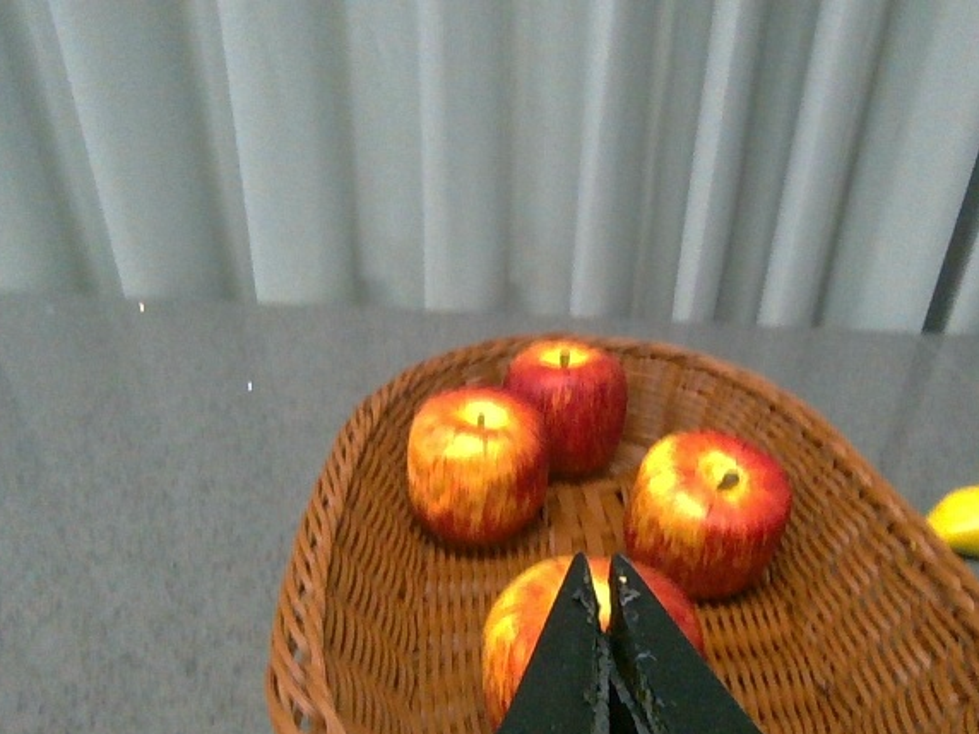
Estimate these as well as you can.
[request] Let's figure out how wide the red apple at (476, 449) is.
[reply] 0.063m.
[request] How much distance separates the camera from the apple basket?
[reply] 0.251m.
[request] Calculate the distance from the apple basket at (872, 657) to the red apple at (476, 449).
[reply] 0.174m.
